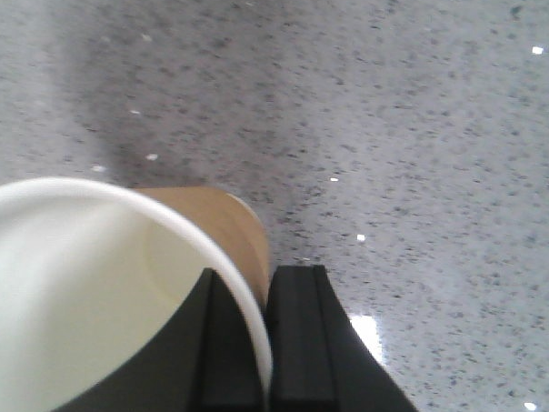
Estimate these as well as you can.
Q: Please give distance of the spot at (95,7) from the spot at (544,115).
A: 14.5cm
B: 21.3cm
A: B
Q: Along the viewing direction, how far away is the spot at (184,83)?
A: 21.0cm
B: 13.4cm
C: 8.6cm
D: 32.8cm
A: A
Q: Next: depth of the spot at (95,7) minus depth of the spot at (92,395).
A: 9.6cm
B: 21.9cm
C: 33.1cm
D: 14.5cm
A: D
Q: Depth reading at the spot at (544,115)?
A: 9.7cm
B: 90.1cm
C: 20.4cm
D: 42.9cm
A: C
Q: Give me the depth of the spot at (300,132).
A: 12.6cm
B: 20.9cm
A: B
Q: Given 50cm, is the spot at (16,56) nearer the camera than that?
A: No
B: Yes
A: B
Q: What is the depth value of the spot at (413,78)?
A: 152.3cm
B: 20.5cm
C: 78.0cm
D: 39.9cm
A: B
